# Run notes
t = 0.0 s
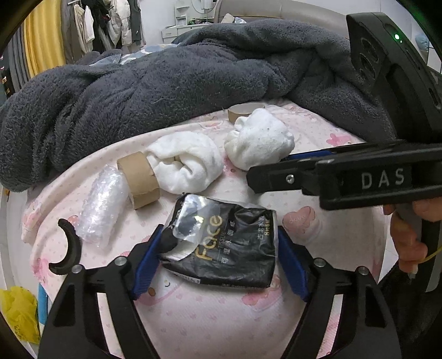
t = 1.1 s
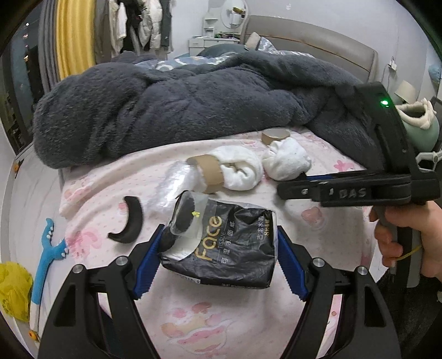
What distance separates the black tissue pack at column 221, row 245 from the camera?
9.4 cm
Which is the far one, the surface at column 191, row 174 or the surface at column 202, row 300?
the surface at column 191, row 174
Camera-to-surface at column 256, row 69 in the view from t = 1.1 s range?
36.4 cm
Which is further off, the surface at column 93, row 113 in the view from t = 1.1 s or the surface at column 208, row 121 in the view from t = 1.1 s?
the surface at column 208, row 121 in the view from t = 1.1 s
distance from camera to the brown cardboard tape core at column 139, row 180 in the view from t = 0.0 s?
11.0 cm
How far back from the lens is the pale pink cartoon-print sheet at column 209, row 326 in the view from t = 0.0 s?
7.6 cm
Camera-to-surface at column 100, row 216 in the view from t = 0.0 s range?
10.2 cm
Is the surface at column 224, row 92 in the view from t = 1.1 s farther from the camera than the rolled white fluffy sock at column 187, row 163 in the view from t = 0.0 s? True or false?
true
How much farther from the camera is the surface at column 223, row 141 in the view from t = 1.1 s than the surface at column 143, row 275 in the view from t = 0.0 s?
19.4 cm
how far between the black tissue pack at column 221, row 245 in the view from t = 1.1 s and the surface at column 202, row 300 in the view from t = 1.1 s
6.6 cm
